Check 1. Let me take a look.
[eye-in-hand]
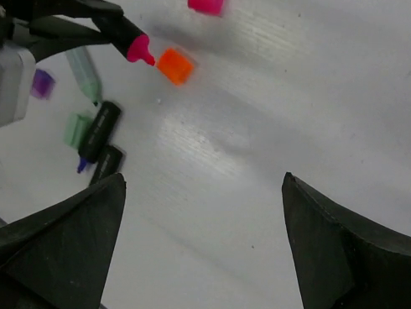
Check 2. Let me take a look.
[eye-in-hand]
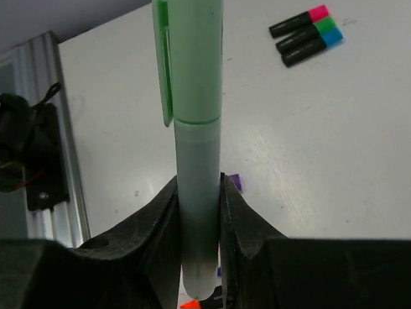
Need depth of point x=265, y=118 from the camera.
about 52.2 cm
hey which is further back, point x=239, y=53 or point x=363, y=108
point x=239, y=53
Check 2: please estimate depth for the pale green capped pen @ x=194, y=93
about 8.6 cm
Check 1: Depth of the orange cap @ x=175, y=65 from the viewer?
about 32.0 cm
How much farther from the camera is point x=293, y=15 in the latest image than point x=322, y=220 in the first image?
49.4 cm
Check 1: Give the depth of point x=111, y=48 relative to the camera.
about 36.3 cm
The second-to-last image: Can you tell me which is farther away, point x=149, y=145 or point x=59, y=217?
point x=149, y=145
